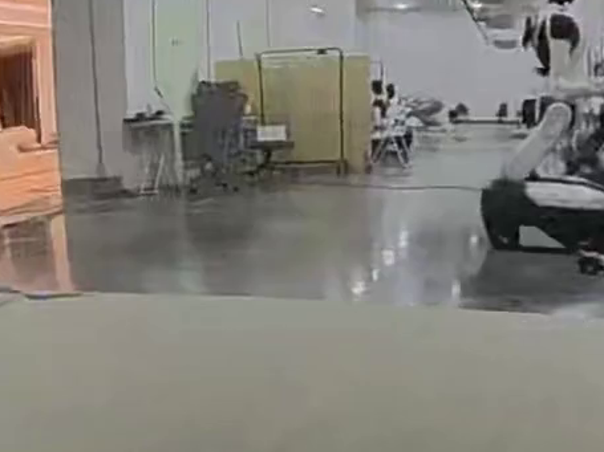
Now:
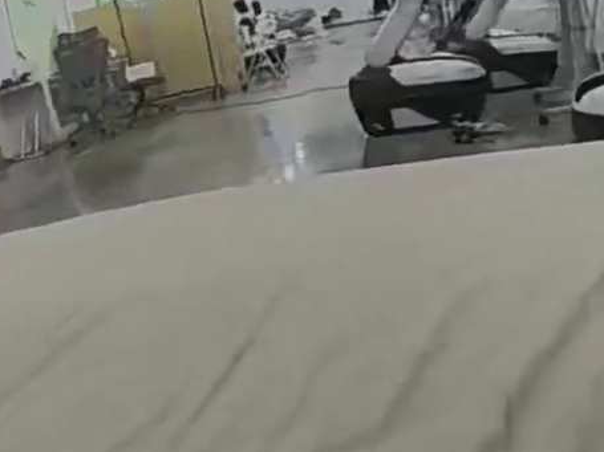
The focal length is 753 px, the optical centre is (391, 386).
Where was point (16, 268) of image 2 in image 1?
[176, 344]
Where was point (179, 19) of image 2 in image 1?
[317, 89]
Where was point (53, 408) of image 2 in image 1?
out of view
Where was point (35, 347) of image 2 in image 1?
out of view
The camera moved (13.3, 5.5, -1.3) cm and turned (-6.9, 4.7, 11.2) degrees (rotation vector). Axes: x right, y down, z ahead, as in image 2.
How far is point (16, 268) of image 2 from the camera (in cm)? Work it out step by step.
Match in image 1: (176, 344)
Lens distortion: too large to triangulate
Estimated depth ≈ 93.1 cm
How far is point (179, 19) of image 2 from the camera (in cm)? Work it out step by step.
Match in image 1: (317, 89)
Lens distortion: too large to triangulate
Estimated depth ≈ 687.4 cm
